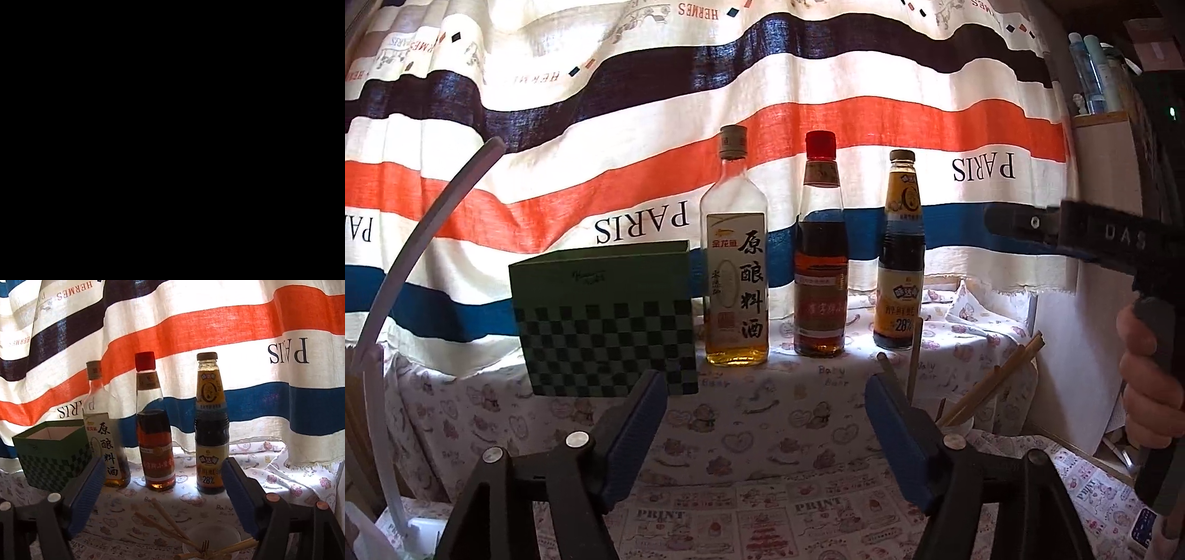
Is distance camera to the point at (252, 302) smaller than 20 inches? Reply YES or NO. YES
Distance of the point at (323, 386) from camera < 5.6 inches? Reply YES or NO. NO
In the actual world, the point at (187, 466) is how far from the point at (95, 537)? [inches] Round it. 12
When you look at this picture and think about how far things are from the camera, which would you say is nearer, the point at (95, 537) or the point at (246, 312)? point at (246, 312)
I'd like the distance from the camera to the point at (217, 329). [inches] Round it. 11
